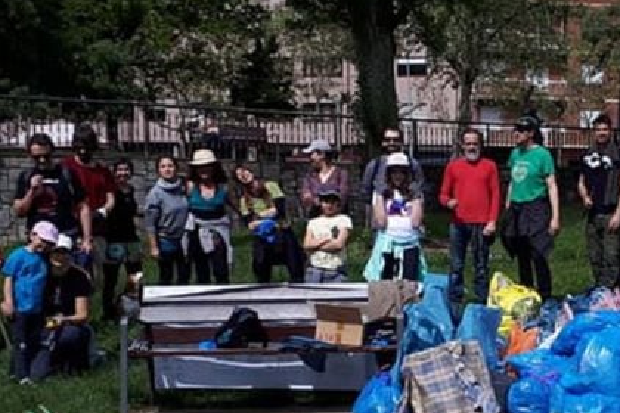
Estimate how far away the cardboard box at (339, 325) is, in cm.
834.4
